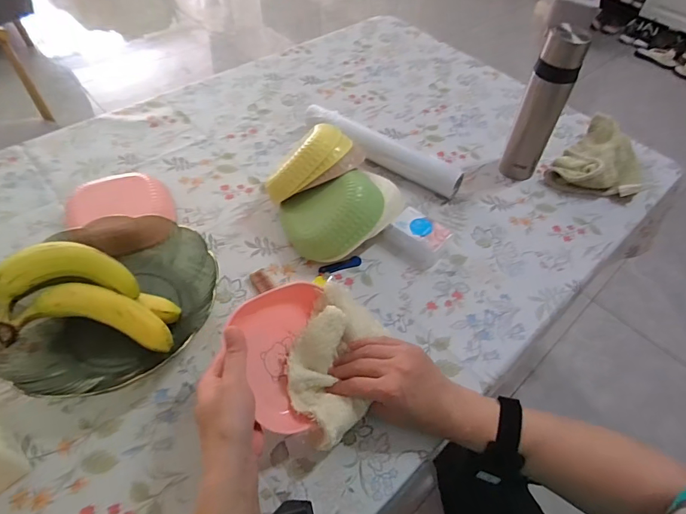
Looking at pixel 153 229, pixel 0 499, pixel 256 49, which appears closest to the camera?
pixel 0 499

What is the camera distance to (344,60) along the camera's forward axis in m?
0.966

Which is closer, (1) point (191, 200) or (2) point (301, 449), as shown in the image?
(2) point (301, 449)

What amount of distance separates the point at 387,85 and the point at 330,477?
2.493 ft

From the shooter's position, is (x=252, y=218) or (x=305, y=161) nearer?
(x=305, y=161)

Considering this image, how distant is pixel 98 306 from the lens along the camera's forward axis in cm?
48.5

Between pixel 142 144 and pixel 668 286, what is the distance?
162.4 cm

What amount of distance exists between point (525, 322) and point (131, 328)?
48.1cm

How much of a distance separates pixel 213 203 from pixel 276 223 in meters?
0.116

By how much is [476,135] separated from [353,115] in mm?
246

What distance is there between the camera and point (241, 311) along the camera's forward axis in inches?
17.32

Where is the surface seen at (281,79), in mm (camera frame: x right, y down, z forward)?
(-130, -382, 916)

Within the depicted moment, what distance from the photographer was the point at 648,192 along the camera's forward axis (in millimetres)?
712

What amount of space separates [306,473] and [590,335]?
1178mm

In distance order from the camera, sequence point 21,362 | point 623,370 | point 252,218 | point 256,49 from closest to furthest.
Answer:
point 21,362
point 252,218
point 623,370
point 256,49

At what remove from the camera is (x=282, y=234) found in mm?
636

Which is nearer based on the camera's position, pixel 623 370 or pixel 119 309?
pixel 119 309

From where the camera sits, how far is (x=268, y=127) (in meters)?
0.804

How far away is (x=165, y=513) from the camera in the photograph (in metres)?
0.418

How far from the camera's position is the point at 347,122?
0.729 metres

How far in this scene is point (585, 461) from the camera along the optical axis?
0.364 m

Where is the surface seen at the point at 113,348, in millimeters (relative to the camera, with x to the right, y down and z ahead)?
(-283, 113, 545)

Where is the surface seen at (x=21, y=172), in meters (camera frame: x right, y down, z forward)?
(-0.511, -0.136, 0.713)
